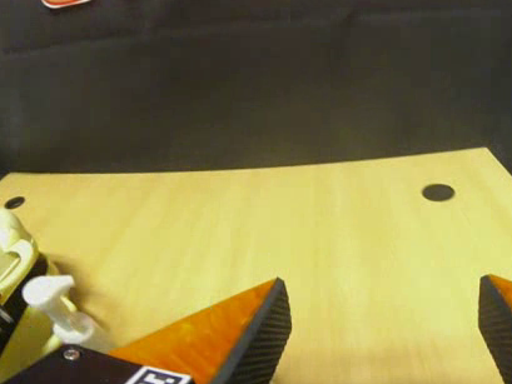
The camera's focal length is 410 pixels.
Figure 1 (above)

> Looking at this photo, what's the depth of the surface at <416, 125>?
69.4cm.
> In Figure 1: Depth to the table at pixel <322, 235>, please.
59.3cm.
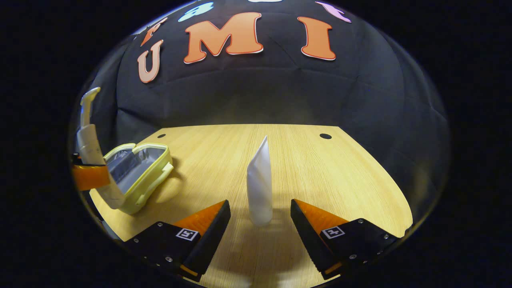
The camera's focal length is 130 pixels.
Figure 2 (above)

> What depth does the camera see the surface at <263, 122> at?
66.2cm.
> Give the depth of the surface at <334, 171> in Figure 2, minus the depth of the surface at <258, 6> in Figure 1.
-24.7cm.
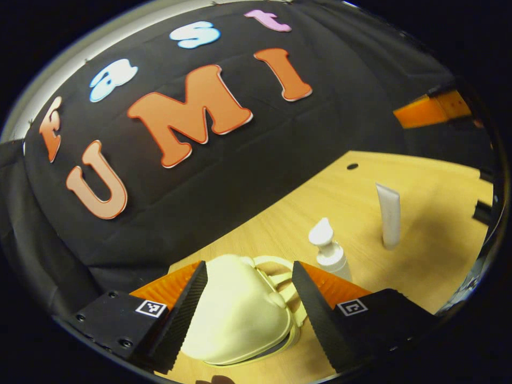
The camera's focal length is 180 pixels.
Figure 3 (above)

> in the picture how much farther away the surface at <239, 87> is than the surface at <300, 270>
39.3cm.
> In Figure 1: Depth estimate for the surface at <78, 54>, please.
65.1cm.
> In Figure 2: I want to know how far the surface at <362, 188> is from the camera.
23.8cm.
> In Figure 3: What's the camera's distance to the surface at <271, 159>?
64.4cm.
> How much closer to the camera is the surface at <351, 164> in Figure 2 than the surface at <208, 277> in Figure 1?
23.1cm.
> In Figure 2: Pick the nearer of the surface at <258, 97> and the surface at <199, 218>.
The surface at <199, 218>.
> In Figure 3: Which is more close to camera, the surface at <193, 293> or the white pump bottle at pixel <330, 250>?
The surface at <193, 293>.
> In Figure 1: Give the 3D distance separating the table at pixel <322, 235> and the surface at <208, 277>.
18.0cm.
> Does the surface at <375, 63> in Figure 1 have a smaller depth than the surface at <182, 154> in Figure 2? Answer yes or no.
No.
